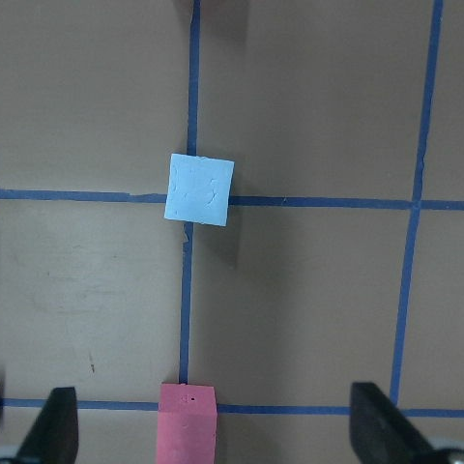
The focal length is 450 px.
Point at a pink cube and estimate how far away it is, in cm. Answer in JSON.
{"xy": [187, 408], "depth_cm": 45.9}
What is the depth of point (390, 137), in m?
0.46
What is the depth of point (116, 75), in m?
0.46
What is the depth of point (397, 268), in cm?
48.4
